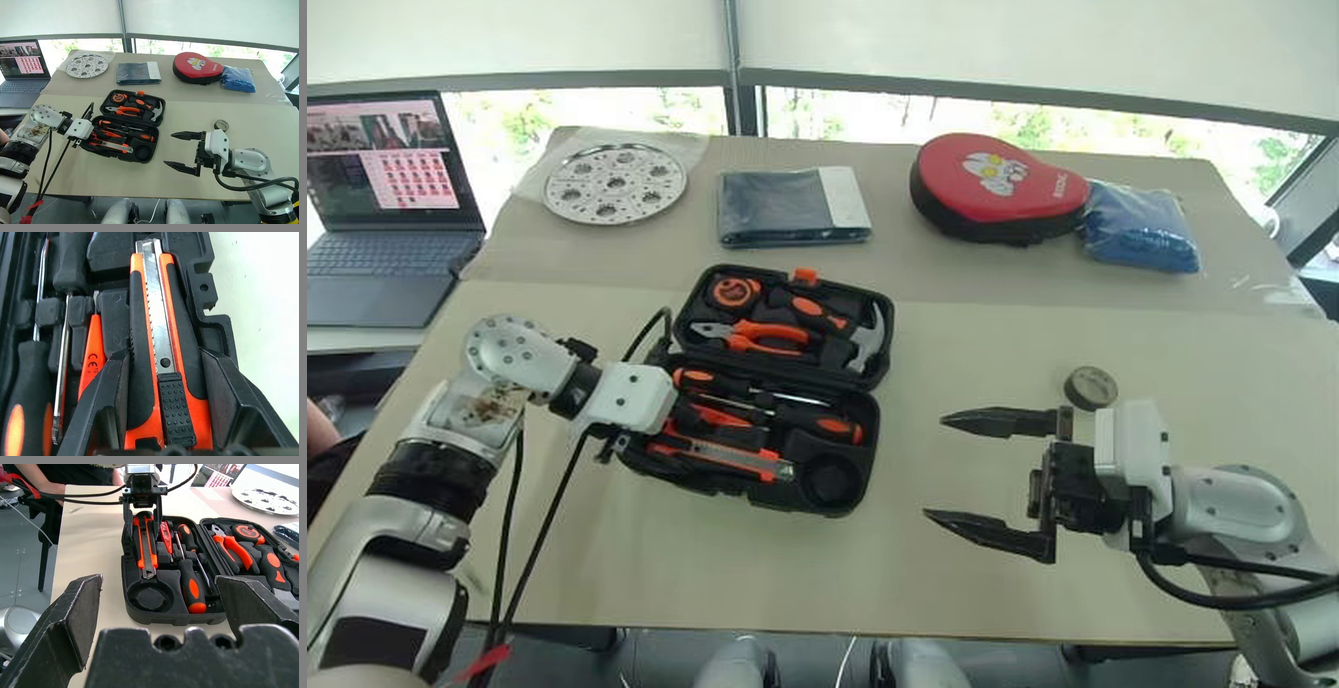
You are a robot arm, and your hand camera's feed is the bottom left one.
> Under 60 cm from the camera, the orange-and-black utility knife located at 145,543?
Yes
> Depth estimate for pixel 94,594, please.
The depth is 8.7 cm.
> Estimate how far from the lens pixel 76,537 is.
That's 35.6 cm.
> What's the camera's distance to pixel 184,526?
Close to 37.0 cm.
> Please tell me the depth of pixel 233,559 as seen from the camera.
Looks like 29.9 cm.
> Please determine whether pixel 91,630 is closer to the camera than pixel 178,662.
No
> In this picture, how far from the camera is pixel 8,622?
It's about 33.8 cm away.
